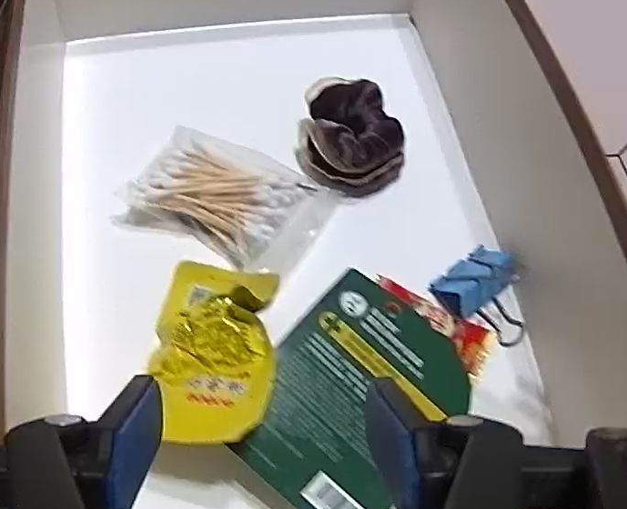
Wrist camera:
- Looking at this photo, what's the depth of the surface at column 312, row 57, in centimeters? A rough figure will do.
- approximately 43 centimeters
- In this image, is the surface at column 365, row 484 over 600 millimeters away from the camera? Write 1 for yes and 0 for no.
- 0
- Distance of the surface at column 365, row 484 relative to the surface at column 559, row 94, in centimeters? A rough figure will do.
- approximately 19 centimeters
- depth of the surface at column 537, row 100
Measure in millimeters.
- approximately 307 millimeters
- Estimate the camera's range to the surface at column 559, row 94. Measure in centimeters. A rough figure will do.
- approximately 29 centimeters
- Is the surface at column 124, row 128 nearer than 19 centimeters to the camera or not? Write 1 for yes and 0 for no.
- 0
